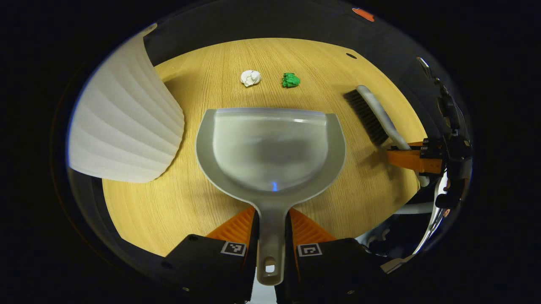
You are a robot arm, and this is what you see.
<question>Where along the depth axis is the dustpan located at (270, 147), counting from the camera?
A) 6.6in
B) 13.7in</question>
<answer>A</answer>
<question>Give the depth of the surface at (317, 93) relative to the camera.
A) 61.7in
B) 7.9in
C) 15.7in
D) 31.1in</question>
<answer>B</answer>
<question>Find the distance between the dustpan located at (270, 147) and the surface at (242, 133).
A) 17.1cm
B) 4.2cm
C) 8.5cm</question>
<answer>B</answer>
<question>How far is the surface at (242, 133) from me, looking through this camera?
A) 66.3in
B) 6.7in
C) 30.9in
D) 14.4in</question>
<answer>B</answer>
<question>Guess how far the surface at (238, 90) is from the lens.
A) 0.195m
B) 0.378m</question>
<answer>A</answer>
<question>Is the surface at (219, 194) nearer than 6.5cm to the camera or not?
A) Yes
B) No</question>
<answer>B</answer>
